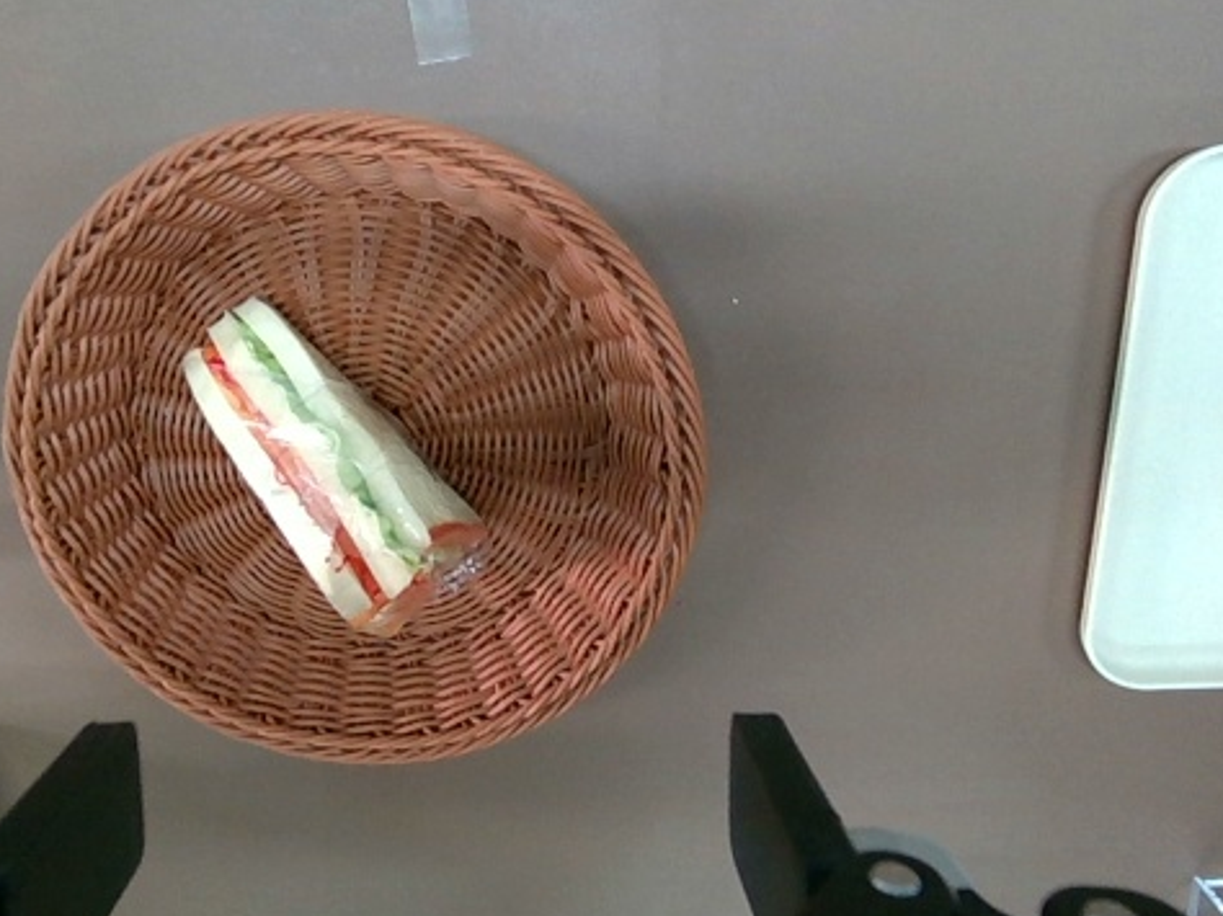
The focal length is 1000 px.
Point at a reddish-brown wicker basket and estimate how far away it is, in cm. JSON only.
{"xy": [548, 298], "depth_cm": 44.4}
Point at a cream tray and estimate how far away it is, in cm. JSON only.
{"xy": [1219, 429], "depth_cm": 46.1}
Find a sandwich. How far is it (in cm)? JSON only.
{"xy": [334, 465], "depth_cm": 37.6}
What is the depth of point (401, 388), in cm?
45.5
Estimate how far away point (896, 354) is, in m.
0.46
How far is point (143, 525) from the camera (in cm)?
47.3
